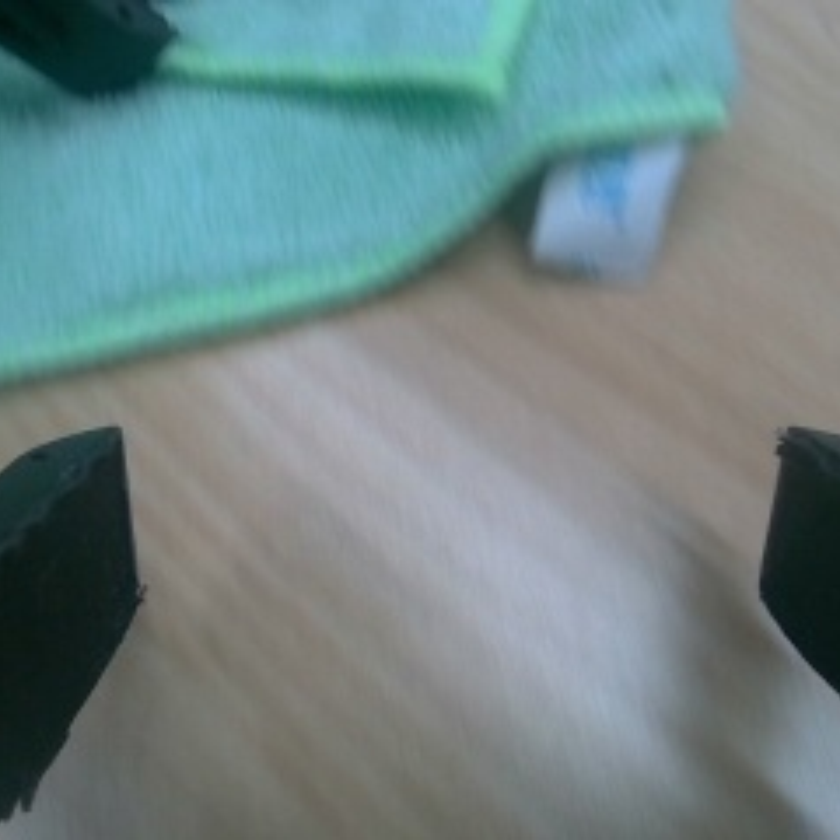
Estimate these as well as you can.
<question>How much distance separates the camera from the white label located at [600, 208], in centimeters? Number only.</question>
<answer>13.3</answer>
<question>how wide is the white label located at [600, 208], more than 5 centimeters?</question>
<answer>nope</answer>
